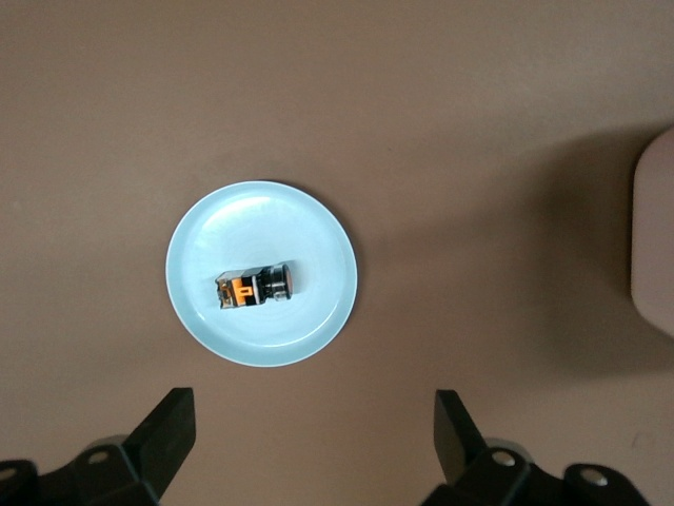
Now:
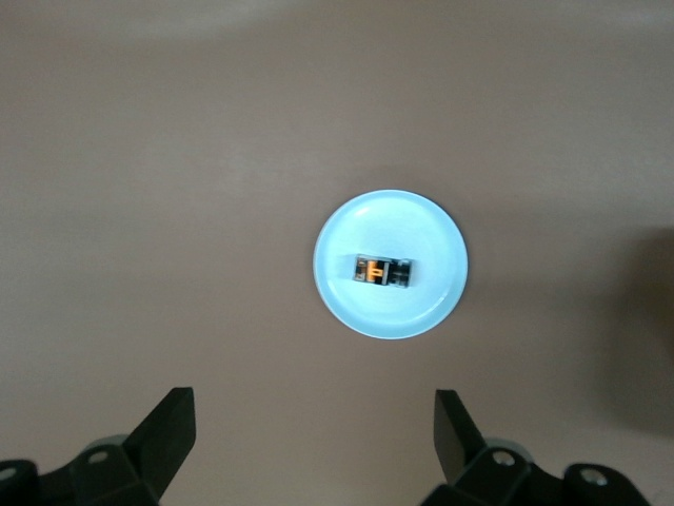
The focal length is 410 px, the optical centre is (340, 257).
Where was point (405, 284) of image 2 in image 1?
[286, 294]
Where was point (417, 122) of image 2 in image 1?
[242, 89]
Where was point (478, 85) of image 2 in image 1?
[303, 22]
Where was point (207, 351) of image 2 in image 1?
[86, 438]
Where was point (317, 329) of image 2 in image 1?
[207, 373]
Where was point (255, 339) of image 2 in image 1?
[138, 407]
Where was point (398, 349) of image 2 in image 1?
[309, 368]
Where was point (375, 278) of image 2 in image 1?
[246, 299]
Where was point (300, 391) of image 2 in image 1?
[213, 449]
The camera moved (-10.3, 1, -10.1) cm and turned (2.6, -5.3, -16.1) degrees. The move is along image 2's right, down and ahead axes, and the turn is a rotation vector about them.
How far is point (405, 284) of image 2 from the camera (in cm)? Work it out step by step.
Match in image 1: (286, 294)
Lens distortion: small
Corrected for the turn = (286, 294) rotated by (-2.6, 5.3, 16.1) degrees = (313, 301)
Shift in x = 313 - 405 = -92 px
Pixels from centre = 313 - 340 = -27 px
Depth = (focal length * move right - pixels from centre * move ahead) / shift = (410 * (-10.3) - (-27) * (-10.1)) / (-92) = (-4223 - 272.7) / (-92) = -4495.7 / (-92) = 48.9 cm
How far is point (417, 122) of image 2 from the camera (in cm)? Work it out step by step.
Match in image 1: (242, 89)
Lens distortion: small
Corrected for the turn = (242, 89) rotated by (-2.6, 5.3, 16.1) degrees = (328, 97)
Shift in x = 328 - 417 = -89 px
Pixels from centre = 328 - 340 = -12 px
Depth = (focal length * move right - pixels from centre * move ahead) / shift = (410 * (-10.3) - (-12) * (-10.1)) / (-89) = (-4223 - 121.2) / (-89) = -4344.2 / (-89) = 48.8 cm
